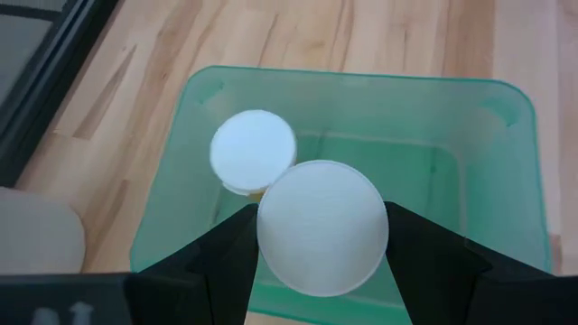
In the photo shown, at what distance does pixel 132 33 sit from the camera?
11.30 inches

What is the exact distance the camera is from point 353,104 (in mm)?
189

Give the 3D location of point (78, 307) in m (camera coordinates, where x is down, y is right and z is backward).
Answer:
(0.018, -0.027, -0.036)

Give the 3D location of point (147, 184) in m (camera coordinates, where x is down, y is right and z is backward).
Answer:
(0.015, -0.113, -0.229)

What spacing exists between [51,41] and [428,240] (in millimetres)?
355

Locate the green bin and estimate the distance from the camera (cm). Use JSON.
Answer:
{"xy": [362, 90], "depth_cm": 17.4}

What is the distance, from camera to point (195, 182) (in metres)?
0.188

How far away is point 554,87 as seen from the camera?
0.685ft

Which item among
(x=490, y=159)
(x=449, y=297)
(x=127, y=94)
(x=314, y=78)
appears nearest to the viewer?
(x=449, y=297)

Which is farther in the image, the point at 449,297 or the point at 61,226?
the point at 61,226

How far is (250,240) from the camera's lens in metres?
0.089

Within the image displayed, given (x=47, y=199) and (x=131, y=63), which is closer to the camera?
(x=47, y=199)

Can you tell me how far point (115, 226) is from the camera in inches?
8.70

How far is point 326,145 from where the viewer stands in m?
0.218

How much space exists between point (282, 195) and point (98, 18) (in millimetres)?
316

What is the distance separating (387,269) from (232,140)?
124 mm

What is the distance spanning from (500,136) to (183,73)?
24.4 cm

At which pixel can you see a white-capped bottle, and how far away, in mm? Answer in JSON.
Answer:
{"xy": [322, 227], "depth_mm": 95}

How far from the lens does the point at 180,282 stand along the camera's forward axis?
50 millimetres
